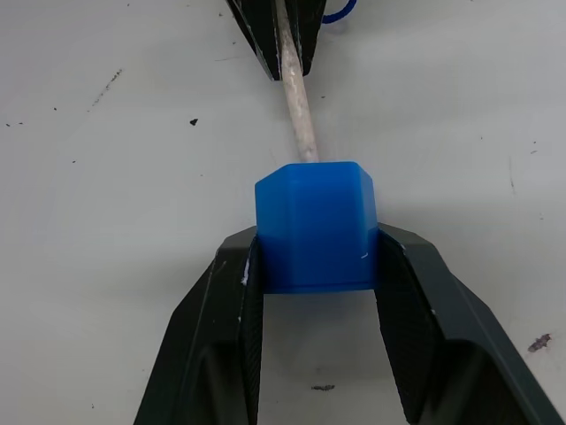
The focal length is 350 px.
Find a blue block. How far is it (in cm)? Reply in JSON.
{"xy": [315, 208], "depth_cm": 7.9}
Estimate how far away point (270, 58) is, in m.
0.093
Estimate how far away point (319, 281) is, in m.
0.077
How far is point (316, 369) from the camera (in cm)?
8.7
